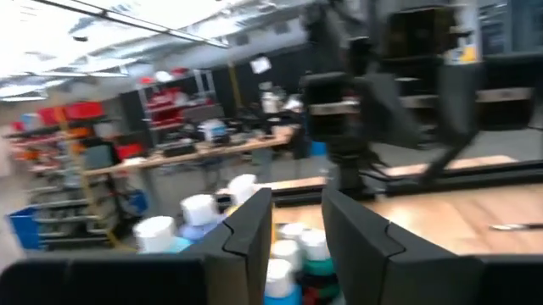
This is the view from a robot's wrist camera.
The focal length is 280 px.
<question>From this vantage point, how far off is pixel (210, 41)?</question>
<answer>457.3 centimeters</answer>
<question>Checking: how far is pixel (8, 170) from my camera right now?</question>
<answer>423.5 centimeters</answer>
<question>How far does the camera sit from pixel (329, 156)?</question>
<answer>59.2 centimeters</answer>
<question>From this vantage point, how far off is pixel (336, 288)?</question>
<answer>27.5 centimeters</answer>
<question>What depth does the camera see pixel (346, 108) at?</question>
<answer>25.1 centimeters</answer>
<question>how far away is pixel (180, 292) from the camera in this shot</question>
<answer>3.6 centimeters</answer>
